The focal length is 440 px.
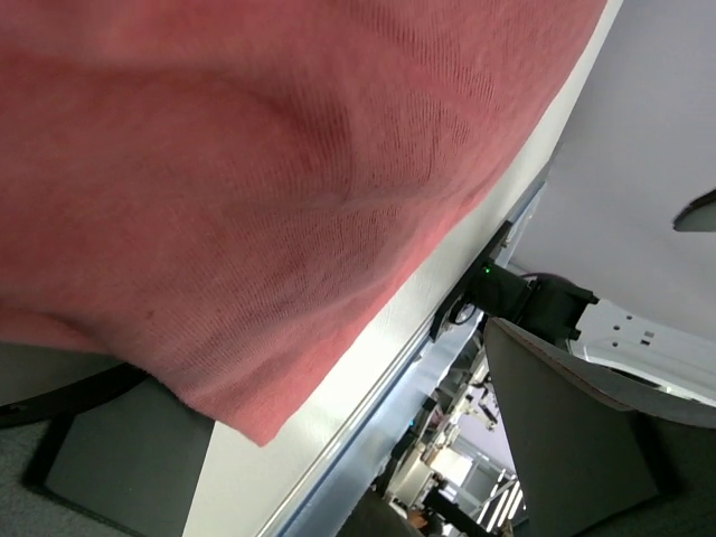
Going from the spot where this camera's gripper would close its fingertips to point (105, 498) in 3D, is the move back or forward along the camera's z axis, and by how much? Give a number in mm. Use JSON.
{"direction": "back", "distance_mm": 69}

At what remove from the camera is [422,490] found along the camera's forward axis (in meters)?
1.185

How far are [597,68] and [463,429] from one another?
4038 millimetres

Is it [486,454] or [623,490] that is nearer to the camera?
[623,490]

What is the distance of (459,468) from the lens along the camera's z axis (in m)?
4.271

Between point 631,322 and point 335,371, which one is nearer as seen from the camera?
point 335,371

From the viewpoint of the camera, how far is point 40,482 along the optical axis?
0.212 ft

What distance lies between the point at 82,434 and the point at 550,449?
9.4cm

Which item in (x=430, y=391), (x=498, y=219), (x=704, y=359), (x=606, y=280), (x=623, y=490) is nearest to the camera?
(x=623, y=490)

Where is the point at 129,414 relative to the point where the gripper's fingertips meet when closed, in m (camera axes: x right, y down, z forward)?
(-0.042, 0.010, -0.062)

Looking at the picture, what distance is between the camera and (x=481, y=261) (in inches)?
21.84

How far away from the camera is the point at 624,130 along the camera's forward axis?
25.00 inches

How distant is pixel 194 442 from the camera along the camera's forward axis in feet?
0.394

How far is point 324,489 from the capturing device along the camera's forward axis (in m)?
0.466

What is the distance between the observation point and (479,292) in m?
0.554

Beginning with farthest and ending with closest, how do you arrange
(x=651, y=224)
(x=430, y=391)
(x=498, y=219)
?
(x=430, y=391)
(x=651, y=224)
(x=498, y=219)

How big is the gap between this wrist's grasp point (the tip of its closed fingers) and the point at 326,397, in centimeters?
16.5

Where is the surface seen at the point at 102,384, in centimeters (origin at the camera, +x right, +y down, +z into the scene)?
(-5.1, 2.1, 9.0)

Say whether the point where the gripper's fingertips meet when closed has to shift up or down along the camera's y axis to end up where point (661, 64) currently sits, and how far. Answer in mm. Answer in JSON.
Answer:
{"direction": "up", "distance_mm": 296}

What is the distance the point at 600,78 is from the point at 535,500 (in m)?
0.681

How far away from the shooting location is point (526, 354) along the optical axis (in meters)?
0.112

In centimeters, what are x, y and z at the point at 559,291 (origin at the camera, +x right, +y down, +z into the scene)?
(25.6, 1.5, 52.8)

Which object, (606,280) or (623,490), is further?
(606,280)

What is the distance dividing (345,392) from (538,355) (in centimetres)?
24.7

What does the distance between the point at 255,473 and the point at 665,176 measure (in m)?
0.704

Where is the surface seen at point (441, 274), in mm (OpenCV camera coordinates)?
(87, -4, 416)

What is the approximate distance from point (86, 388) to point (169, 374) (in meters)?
0.016
